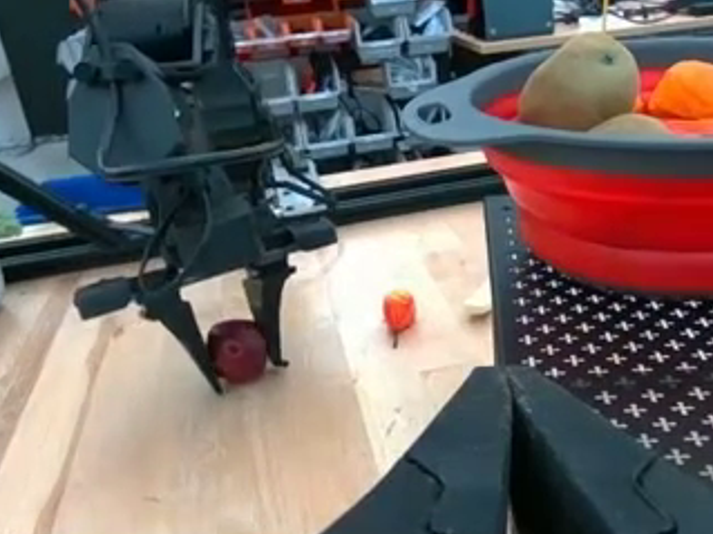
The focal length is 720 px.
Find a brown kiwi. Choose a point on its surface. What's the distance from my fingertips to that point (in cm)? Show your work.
Where the fingertips would meet: pixel (499, 394), depth ≈ 10.9 cm
Brown kiwi: pixel (582, 81), depth ≈ 32.4 cm
Forward = object depth − fingertip depth = 32.4 − 10.9 = 21.5 cm
Right of the fingertips ≈ 5.8 cm
Down from the fingertips ≈ -10.4 cm
Distance = √(forward² + right² + down²) = √(21.5² + 5.8² + (-10.4)²) = 24.6 cm
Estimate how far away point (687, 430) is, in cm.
23.3
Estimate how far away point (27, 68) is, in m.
3.776
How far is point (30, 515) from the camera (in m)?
0.423
